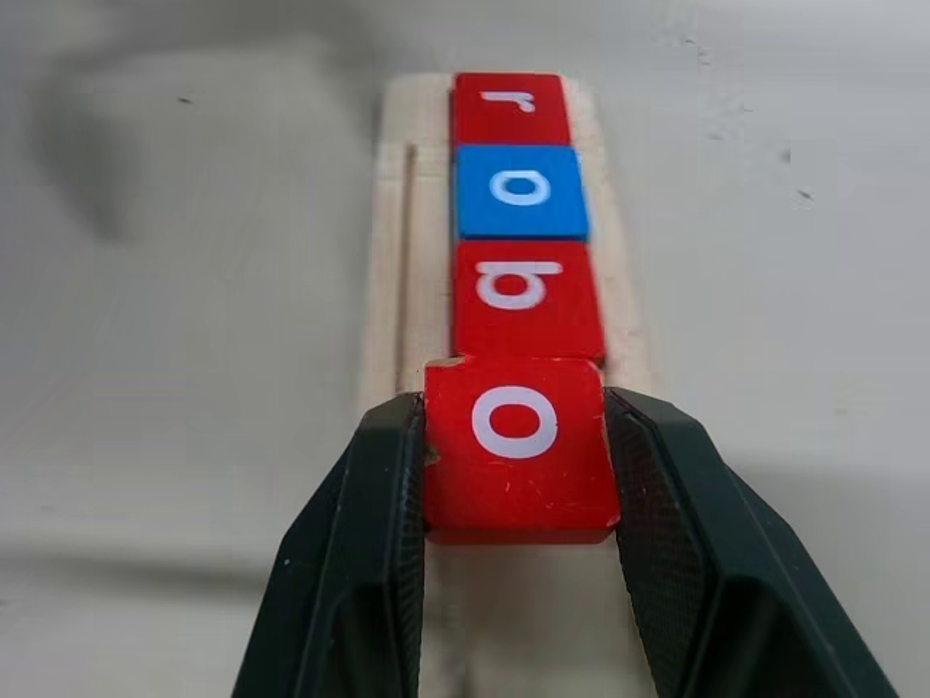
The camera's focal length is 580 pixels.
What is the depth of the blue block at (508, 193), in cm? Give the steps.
Actual span ≈ 3.1 cm
Edges: (455, 193), (583, 193)
Span in the image = 583 - 455 = 128 px
Distance = focal length * actual span / span in the image = 580 * 3.1 / 128 = 14.0 cm
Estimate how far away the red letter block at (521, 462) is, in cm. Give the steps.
Actual span ≈ 3.0 cm
Edges: (521, 359), (521, 543)
Span in the image = 543 - 359 = 184 px
Distance = focal length * actual span / span in the image = 580 * 3.0 / 184 = 9.5 cm
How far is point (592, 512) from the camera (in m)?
0.085
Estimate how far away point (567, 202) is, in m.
0.136
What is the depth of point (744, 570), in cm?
5.9
